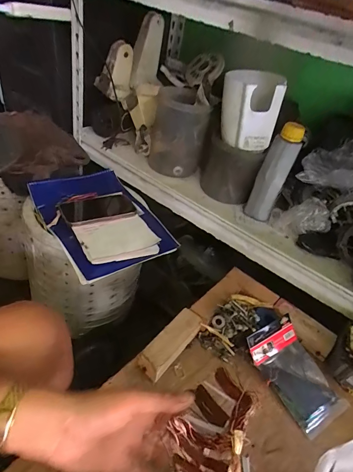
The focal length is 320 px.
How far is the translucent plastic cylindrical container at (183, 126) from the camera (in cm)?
80.9
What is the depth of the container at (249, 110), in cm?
66.4
